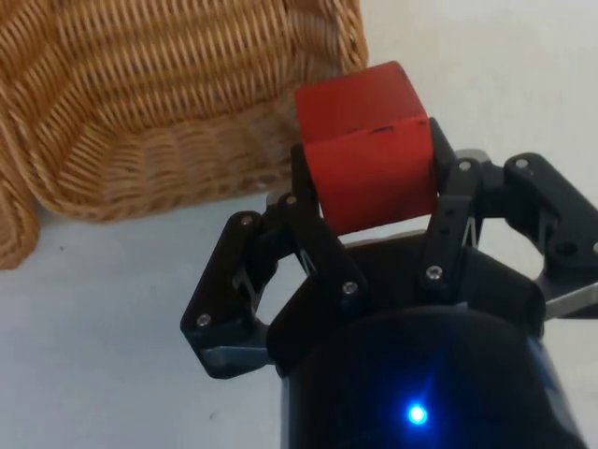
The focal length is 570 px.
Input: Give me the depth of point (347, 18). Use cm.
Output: 28.0 cm.
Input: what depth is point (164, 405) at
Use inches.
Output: 20.9 in.
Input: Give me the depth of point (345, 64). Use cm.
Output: 29.3 cm.
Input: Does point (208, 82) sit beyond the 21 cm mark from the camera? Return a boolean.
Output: True
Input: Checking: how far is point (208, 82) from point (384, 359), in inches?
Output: 10.3 in.
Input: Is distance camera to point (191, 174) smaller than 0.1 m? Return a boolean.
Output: False
